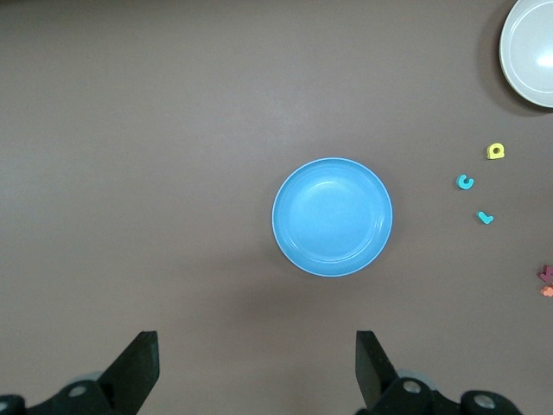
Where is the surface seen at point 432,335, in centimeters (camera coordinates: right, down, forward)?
(27.4, 22.1, 59.4)

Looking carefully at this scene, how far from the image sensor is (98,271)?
1.926ft

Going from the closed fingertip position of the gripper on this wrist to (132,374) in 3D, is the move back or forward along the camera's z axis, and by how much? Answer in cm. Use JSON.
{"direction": "back", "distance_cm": 4.1}

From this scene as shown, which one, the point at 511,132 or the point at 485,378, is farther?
the point at 485,378

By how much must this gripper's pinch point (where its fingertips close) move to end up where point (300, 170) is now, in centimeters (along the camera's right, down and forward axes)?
(4.4, -12.8, 37.8)

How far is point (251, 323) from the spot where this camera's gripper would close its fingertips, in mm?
454

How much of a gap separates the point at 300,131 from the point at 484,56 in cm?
32.3

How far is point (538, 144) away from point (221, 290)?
594 millimetres

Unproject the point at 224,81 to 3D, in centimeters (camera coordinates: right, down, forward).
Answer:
(-9.0, -21.3, 54.9)

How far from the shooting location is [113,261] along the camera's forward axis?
0.585m

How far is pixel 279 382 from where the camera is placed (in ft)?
1.990

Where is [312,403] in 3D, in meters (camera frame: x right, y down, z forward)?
(0.061, 0.352, 0.611)

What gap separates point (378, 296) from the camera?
0.587m

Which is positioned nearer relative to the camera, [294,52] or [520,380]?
[294,52]

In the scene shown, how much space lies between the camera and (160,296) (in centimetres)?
59.1

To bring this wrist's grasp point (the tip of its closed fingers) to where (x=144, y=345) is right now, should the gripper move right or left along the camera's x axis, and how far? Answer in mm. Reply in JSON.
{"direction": "left", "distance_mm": 44}

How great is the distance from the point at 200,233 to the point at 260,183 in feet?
0.441

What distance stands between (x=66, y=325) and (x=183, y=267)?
0.798 feet

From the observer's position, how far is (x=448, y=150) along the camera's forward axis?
55.9 cm

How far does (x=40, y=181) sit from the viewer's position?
571mm

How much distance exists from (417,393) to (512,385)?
2.239 ft

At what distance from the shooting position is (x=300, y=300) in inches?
23.19

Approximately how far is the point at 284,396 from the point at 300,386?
35mm

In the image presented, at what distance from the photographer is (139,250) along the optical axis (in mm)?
582

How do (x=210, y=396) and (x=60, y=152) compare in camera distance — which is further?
(x=210, y=396)
